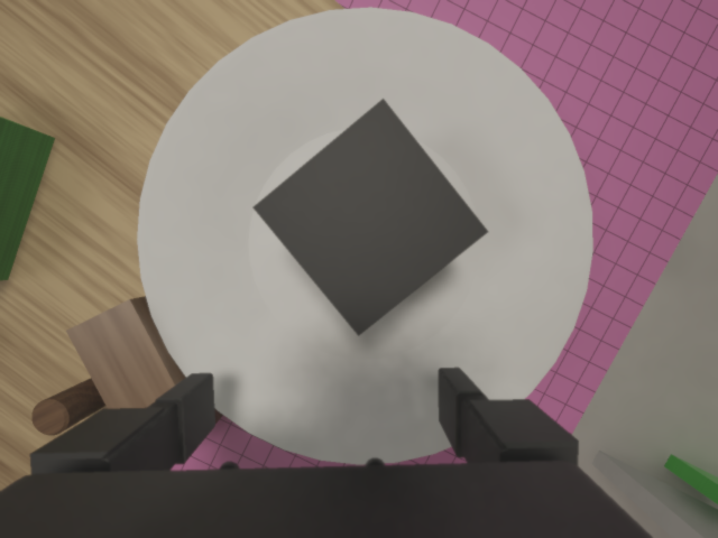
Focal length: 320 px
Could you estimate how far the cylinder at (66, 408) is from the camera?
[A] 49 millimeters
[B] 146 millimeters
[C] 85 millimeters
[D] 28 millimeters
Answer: B
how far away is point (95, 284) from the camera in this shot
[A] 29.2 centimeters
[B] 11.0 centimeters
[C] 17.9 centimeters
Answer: C
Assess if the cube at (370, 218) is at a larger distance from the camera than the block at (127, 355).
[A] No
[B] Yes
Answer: A
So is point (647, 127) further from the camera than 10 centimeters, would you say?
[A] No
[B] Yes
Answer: B
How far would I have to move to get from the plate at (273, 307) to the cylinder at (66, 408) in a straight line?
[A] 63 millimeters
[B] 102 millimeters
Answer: B
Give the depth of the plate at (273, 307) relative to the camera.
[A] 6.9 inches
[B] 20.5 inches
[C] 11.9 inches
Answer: A
